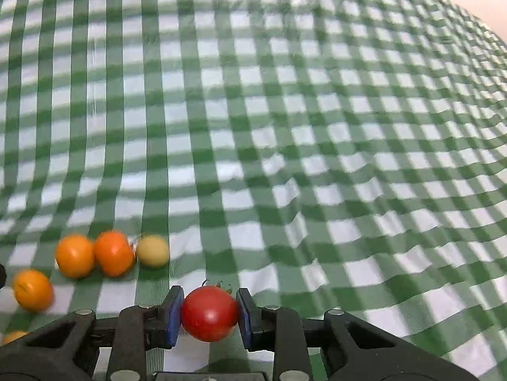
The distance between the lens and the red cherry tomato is 4.7 inches.
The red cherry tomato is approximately 1.0 inches in width.
